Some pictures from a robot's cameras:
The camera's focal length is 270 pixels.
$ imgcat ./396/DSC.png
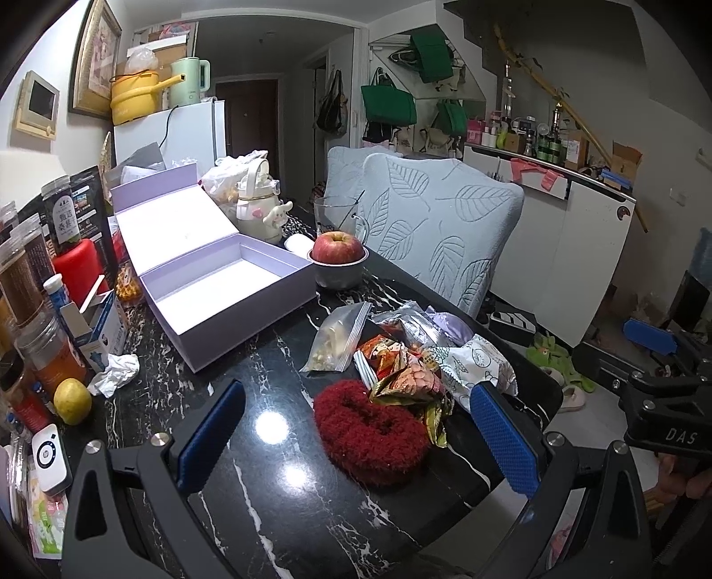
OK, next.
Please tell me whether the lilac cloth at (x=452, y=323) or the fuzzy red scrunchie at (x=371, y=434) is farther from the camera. lilac cloth
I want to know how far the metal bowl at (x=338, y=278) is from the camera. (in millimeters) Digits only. 407
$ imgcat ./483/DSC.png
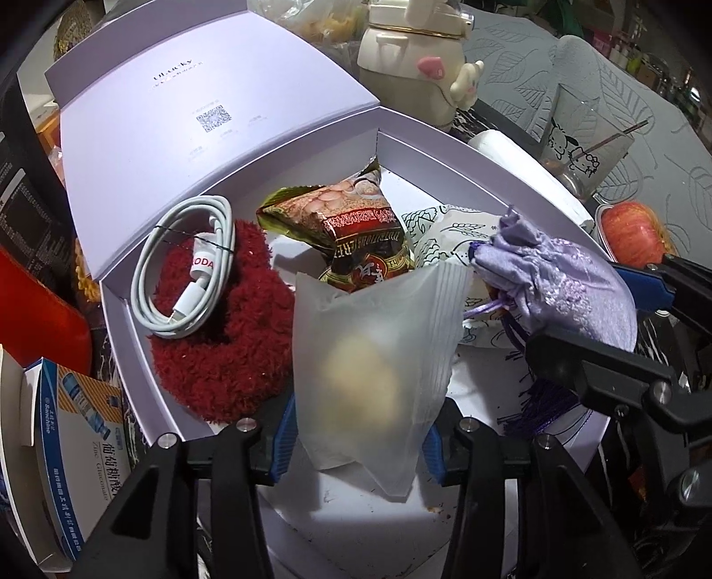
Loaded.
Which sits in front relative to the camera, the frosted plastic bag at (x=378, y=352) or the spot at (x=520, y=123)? frosted plastic bag at (x=378, y=352)
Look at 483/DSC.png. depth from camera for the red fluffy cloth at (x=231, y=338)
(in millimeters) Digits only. 98
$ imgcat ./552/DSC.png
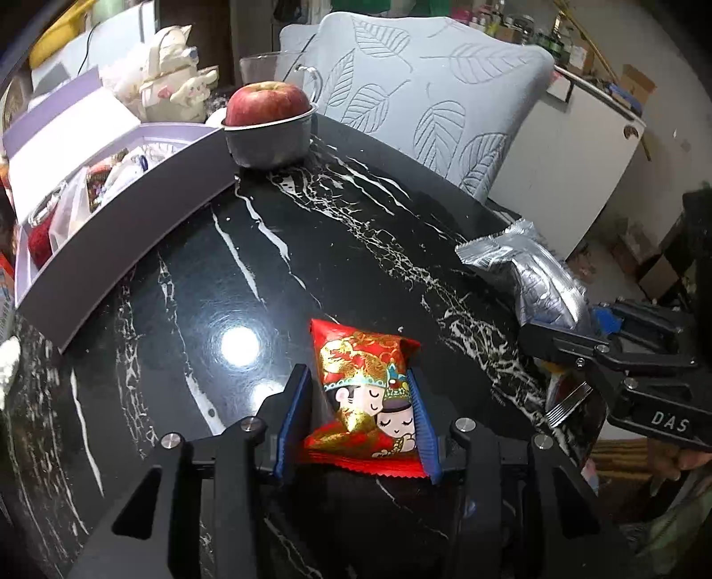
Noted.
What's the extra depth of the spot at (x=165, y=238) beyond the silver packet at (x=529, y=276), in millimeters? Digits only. 51
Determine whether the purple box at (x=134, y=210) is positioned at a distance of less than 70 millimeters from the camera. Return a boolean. false
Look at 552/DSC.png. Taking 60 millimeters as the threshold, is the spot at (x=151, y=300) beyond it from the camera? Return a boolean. true
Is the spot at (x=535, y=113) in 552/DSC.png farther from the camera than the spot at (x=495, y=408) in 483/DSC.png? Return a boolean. true
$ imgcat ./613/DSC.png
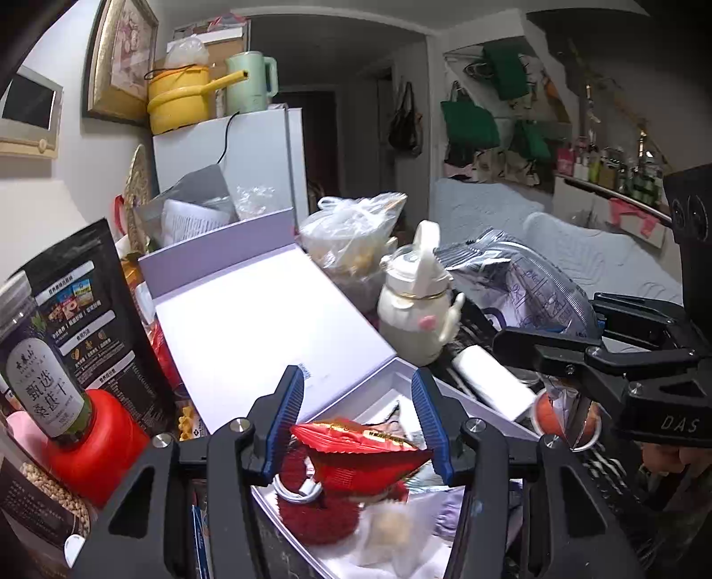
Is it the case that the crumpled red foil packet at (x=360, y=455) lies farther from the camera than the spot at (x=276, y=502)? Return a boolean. false
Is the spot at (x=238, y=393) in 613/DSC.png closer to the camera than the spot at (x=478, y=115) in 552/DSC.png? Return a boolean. true
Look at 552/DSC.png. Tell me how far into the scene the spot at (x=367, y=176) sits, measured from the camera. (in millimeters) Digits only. 233
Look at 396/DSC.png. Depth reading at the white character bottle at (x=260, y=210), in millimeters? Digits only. 501
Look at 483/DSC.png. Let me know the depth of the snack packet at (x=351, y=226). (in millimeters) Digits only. 114
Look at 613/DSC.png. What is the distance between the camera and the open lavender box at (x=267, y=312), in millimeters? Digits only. 307
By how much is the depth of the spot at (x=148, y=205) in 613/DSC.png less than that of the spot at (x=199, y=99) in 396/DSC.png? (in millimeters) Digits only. 417
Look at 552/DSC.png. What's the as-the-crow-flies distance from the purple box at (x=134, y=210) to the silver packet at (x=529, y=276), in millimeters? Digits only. 259
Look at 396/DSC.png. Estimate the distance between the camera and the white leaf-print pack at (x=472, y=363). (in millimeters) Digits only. 237
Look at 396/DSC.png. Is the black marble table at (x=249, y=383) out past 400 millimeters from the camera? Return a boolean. false
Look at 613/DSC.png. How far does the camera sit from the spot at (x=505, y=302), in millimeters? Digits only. 113
